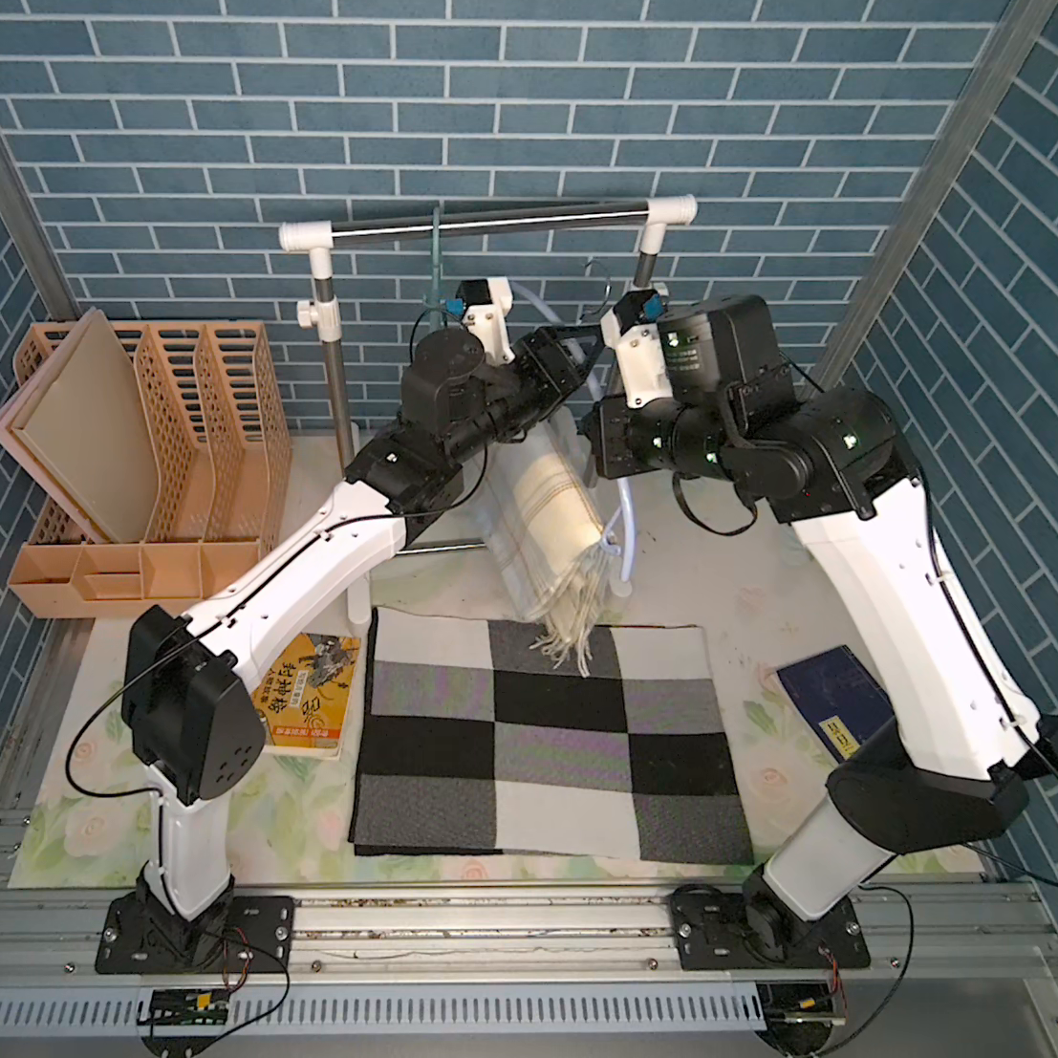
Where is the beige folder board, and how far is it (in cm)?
(82, 416), 94.9 cm
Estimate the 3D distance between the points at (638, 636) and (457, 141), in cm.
70.0
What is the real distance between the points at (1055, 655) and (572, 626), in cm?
50.6
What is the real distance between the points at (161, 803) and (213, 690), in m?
0.163
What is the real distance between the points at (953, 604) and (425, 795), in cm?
60.9
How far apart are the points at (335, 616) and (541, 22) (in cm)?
77.3
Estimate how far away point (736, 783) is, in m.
0.858
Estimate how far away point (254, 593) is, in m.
0.507
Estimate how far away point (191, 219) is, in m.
0.966
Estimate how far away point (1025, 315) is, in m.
0.789
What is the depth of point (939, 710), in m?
0.422
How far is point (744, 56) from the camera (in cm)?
81.0
